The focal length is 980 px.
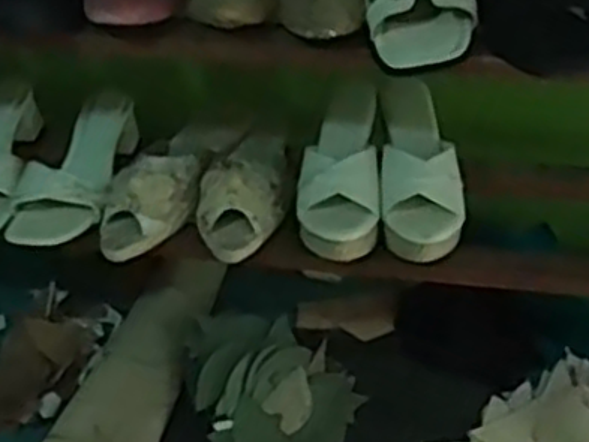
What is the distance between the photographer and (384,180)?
98.1 centimetres

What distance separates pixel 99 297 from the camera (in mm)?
1301

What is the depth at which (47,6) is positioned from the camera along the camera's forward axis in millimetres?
886

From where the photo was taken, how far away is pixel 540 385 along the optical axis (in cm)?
113.1

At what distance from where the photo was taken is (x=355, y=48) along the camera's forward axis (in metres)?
0.850

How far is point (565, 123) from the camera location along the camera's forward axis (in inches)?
45.03

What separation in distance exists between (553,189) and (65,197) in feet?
1.823

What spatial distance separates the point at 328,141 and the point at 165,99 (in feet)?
0.931

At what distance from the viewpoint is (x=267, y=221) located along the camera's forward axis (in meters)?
1.020

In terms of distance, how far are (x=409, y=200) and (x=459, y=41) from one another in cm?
20.0

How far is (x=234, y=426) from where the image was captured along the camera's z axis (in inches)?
43.64

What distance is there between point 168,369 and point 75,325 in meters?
0.159

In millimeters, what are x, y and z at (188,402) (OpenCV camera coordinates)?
(-124, 212, 1132)

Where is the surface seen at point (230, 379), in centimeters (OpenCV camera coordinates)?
(-7.4, 18.4, 112.1)

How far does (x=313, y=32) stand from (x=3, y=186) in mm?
443

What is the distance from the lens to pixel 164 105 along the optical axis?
49.40 inches

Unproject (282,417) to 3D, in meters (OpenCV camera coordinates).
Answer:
(-0.014, 0.229, 1.124)
